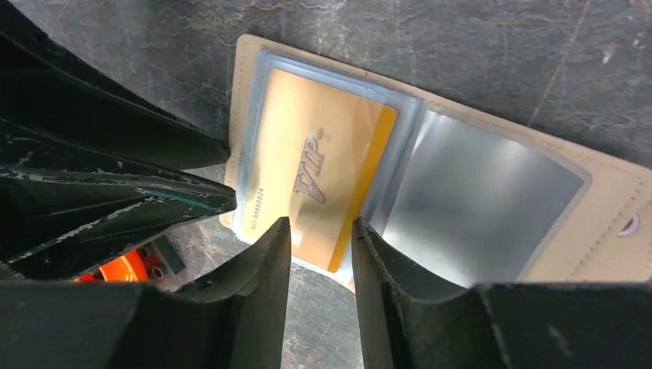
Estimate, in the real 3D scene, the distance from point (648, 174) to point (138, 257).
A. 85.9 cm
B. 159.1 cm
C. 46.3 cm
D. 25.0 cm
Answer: D. 25.0 cm
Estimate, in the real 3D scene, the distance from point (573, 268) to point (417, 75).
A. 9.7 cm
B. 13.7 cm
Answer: A. 9.7 cm
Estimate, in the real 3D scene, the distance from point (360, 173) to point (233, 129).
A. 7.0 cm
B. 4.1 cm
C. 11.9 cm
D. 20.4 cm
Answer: A. 7.0 cm
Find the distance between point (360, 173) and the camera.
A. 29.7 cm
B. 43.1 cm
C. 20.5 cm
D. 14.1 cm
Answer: D. 14.1 cm
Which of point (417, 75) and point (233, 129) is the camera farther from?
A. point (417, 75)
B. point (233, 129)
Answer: B. point (233, 129)
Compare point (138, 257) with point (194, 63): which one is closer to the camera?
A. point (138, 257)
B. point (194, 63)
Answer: B. point (194, 63)
